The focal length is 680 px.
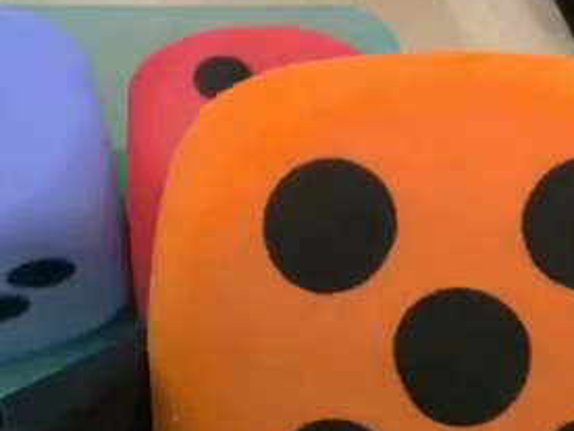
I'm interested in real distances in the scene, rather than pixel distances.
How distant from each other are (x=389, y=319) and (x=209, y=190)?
0.090 feet

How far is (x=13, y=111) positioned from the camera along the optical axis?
5.75 inches

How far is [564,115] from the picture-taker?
81 mm

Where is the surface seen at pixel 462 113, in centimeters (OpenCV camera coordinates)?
(2.2, -1.3, 8.3)

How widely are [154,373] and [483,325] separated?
4.3cm

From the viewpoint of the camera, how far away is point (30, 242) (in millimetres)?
141

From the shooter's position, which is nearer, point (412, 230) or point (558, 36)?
point (412, 230)

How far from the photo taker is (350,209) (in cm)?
8.4

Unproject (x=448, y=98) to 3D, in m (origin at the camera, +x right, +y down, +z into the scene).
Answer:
(0.020, -0.015, 0.083)

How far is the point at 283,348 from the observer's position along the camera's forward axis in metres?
0.084

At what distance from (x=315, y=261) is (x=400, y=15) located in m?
0.217

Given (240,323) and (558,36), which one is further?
(558,36)

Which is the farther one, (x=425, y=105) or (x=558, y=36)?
(x=558, y=36)

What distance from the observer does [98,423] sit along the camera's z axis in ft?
0.267

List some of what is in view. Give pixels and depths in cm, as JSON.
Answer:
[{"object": "orange die", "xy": [452, 323], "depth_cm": 8.1}]

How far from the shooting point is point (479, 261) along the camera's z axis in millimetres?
81

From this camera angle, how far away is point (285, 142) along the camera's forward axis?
0.085 m
